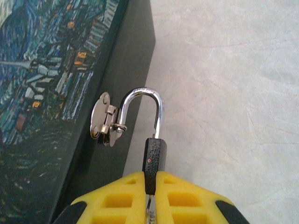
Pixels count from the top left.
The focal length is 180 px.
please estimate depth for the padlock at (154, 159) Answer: The padlock at (154, 159) sits about 9.1 centimeters away.
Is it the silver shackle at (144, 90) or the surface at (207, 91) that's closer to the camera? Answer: The silver shackle at (144, 90).
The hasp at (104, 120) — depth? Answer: The hasp at (104, 120) sits about 9.0 centimeters away.
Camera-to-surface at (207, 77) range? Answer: The camera is 17.0 centimeters from the surface at (207, 77).
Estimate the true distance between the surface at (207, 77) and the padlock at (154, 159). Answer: 11.0 centimeters or so.
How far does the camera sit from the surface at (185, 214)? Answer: Around 5.7 centimeters.
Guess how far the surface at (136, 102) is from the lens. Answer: 15.8 centimeters.
